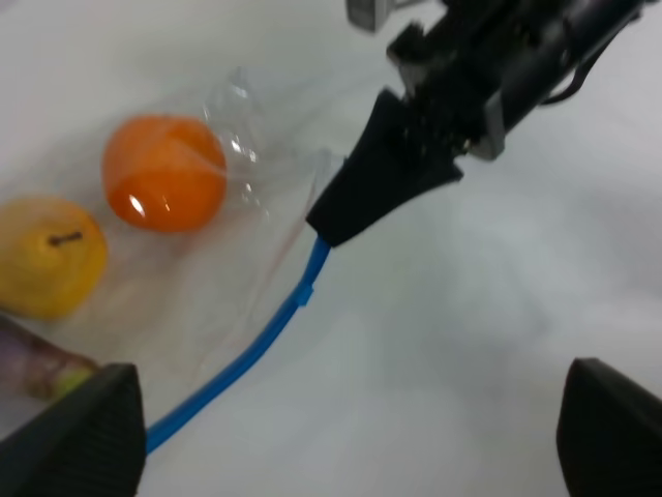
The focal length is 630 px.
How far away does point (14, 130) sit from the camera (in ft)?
1.486

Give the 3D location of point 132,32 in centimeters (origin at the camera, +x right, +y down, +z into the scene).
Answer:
(-16.0, -17.2, 49.8)

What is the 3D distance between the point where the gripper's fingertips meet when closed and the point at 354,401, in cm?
26.1

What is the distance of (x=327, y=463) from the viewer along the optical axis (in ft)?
1.181

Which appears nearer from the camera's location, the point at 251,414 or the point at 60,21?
the point at 251,414

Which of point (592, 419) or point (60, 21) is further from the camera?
point (60, 21)

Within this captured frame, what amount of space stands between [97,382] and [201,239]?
31.0 cm

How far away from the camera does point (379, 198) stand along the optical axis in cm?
27.1

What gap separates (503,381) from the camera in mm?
387

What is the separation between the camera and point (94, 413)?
101 millimetres

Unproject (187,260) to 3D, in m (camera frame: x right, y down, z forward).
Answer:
(-0.097, 0.006, 0.409)

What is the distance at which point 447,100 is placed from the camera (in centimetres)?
24.8

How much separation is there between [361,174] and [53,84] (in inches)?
12.30

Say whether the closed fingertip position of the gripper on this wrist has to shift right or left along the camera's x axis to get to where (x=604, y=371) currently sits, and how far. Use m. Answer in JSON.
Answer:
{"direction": "right", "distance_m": 0.045}

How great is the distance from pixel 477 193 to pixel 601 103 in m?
0.132

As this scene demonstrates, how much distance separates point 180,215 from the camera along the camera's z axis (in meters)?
0.354

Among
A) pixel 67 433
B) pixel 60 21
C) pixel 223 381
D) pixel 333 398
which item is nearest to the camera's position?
pixel 67 433

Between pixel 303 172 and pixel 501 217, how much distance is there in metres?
0.142

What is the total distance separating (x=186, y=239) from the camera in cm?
41.4

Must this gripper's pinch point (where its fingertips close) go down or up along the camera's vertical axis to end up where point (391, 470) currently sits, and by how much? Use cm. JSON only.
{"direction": "down", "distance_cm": 9.5}

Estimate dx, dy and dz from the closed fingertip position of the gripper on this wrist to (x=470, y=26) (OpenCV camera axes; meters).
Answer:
(0.048, -0.117, 0.122)

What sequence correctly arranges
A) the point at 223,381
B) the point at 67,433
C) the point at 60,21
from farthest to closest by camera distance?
the point at 60,21 → the point at 223,381 → the point at 67,433

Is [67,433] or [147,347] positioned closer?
[67,433]

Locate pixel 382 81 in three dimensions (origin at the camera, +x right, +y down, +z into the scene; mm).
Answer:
(34, -129, 478)

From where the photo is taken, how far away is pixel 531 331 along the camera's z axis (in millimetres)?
402

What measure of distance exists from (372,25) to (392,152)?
83 mm

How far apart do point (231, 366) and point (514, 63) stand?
7.04 inches
